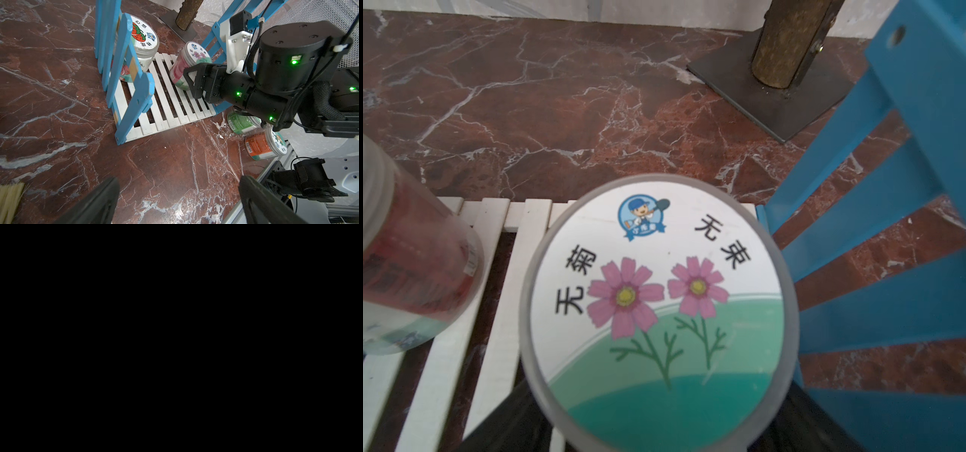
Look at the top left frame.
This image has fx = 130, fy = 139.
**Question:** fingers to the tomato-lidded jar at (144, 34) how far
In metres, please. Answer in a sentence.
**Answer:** The gap from the gripper tips to the tomato-lidded jar at (144, 34) is around 0.233 m.

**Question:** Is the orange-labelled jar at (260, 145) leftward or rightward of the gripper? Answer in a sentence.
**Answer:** Measured against the claw, the orange-labelled jar at (260, 145) lies right.

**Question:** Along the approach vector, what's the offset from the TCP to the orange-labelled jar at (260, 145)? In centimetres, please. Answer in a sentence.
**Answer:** Only counting the approach direction, the orange-labelled jar at (260, 145) is forward of the fingertip plane by 24.0 cm.

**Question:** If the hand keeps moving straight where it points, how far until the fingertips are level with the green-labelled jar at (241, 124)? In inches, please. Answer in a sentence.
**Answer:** The approach depth from the fingertips to the green-labelled jar at (241, 124) is about 10.8 in.

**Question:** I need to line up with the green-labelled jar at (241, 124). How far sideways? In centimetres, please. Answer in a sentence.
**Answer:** To line the gripper up with the green-labelled jar at (241, 124), it needs to move 19.8 cm to the right.

